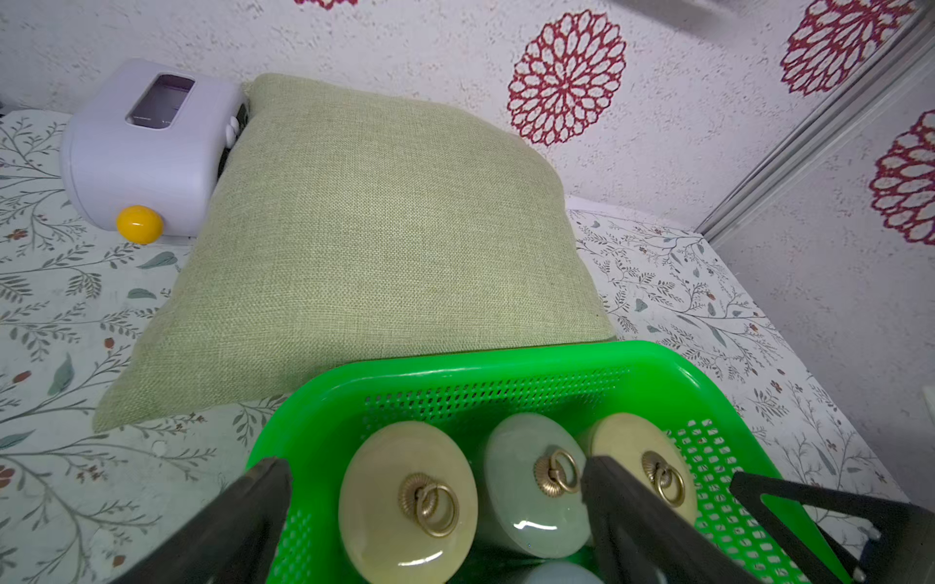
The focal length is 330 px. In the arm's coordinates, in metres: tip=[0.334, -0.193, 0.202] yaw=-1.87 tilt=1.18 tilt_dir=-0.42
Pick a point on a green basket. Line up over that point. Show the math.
Green basket: pixel (576, 384)
Going straight down, the gripper lands at: (394, 517)
Offset right in the image ~ 0.152 m
Offset up in the image ~ 0.097 m
Image right, in the arm's axes = (cos(yaw), sin(yaw)) = (cos(-1.87), sin(-1.87)) = (-0.295, -0.956)
Image up, in the arm's axes = (-sin(yaw), cos(yaw)) = (0.956, -0.295)
Move = offset right * image right + offset up * image up = 0.152 * (-0.295, -0.956) + 0.097 * (0.956, -0.295) = (0.048, -0.174) m
Goal = tip + move = (0.334, -0.193) + (0.048, -0.174) = (0.382, -0.367) m
Length of the move = sqrt(0.048**2 + (-0.174)**2) = 0.180 m
Lined up before the move (within 0.02 m)? 0.180 >= 0.02, so no
